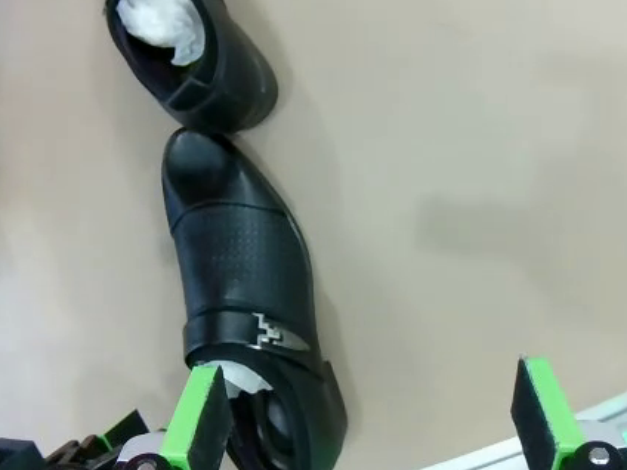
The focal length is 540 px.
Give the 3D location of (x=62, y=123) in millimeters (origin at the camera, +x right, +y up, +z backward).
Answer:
(-233, 100, -453)

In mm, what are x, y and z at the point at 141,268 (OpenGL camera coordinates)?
(-148, -29, -446)

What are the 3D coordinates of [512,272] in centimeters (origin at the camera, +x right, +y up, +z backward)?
(13.7, -2.7, -35.4)

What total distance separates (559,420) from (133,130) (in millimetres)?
405

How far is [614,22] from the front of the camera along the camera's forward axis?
30.5 cm

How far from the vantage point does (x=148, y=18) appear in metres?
0.34

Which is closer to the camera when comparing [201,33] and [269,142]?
[201,33]

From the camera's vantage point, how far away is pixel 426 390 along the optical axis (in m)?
0.39

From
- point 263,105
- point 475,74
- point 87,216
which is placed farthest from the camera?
point 87,216

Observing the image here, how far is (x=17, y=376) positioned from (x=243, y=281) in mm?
357

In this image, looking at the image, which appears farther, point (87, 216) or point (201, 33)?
point (87, 216)

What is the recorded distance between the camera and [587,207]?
33.1cm

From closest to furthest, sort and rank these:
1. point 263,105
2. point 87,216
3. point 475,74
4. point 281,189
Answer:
point 475,74, point 263,105, point 281,189, point 87,216

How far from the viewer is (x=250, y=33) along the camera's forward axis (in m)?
0.39

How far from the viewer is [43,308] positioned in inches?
19.45

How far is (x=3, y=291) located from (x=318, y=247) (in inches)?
14.25

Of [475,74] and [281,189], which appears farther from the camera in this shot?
[281,189]

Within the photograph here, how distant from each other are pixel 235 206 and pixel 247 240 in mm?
26

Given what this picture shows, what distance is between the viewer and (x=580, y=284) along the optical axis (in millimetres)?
340

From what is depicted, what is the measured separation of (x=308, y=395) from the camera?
1.147 ft

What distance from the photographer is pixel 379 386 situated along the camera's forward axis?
1.301 feet

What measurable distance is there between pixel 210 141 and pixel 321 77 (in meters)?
0.09

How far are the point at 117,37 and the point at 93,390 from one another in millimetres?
335
